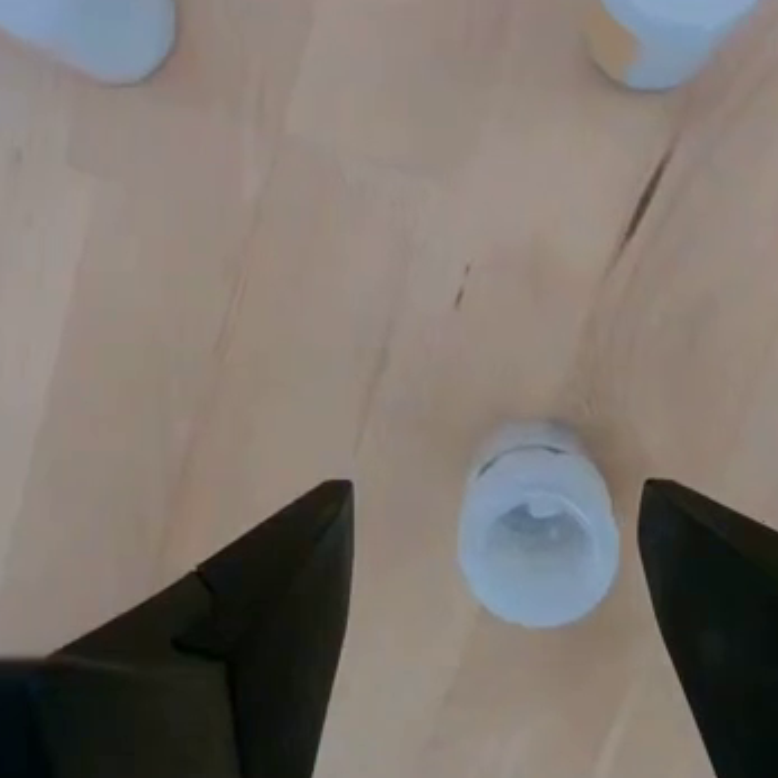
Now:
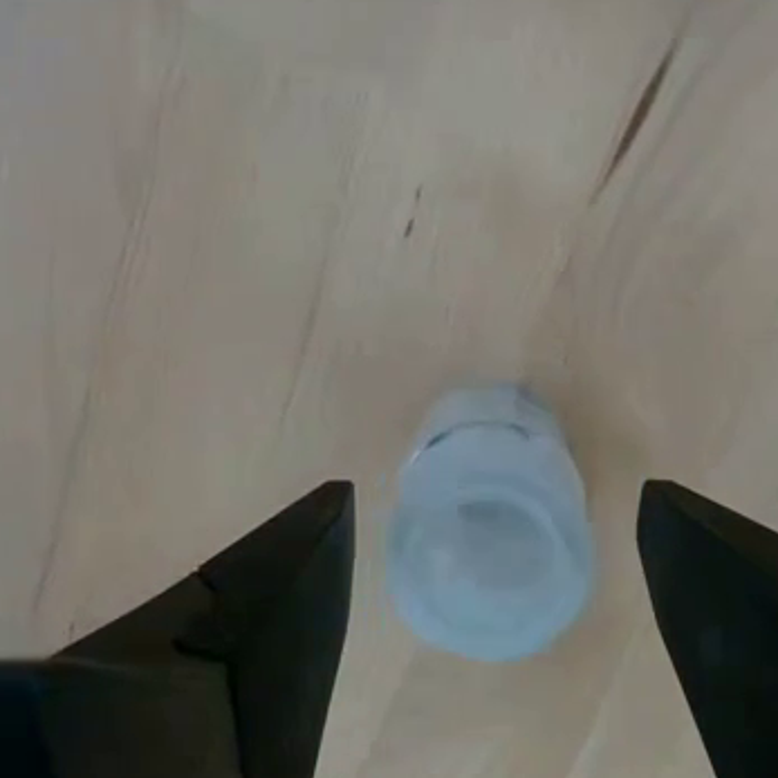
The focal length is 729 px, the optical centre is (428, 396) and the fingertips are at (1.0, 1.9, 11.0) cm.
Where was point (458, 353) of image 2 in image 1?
[501, 392]
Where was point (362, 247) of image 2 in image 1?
[421, 311]
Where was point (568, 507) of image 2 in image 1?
[597, 510]
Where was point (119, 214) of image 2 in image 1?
[223, 288]
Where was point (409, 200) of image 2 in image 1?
[459, 274]
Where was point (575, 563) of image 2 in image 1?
[602, 554]
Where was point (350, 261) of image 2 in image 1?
[412, 322]
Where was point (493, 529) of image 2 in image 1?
[538, 524]
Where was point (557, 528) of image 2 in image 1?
[587, 525]
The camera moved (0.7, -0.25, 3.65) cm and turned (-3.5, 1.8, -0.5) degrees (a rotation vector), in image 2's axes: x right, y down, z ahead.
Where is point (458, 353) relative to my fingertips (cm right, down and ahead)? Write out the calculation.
In image 1: (501, 392)
Lens distortion: small
Without the rotation = (501, 392) rotated by (3.5, -1.8, 0.5) degrees = (478, 348)
Parallax in x = 478 - 458 = 20 px
Pixels from centre = 478 - 428 = 50 px
Depth = (focal length * move right - pixels from centre * move ahead) / parallax = (729 * 0.7 - 50 * 3.65) / 20 = (510.3 - 182.5) / 20 = 327.8 / 20 = 16.4 cm
Right of the camera = (x - centre x) * depth / focal length = (458 - 428) * 16.4 / 729 = 0.7 cm
Down from the camera = (y - centre y) * depth / focal length = (353 - 396) * 16.4 / 729 = -1.0 cm
Offset = (right, down, depth) - fingertips = (0.7, -1.0, 16.4) - (1.0, 1.9, 11.0) = (-0.3, -2.9, 5.4) cm
If I closed now, would that point be between the fingertips? no
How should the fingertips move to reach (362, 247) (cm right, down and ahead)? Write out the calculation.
In image 1: (421, 311)
Lens distortion: small
Without the rotation = (421, 311) rotated by (3.5, -1.8, 0.5) degrees = (399, 265)
Parallax in x = 399 - 362 = 37 px
Pixels from centre = 399 - 428 = -29 px
Depth = (focal length * move right - pixels from centre * move ahead) / parallax = (729 * 0.7 - (-29) * 3.65) / 37 = (510.3 - (-105.85)) / 37 = 616.15 / 37 = 16.7 cm
Right of the camera = (x - centre x) * depth / focal length = (362 - 428) * 16.7 / 729 = -1.5 cm
Down from the camera = (y - centre y) * depth / focal length = (247 - 396) * 16.7 / 729 = -3.4 cm
Offset = (right, down, depth) - fingertips = (-1.5, -3.4, 16.7) - (1.0, 1.9, 11.0) = (-2.5, -5.3, 5.7) cm
If I closed now, would that point be between the fingertips? no
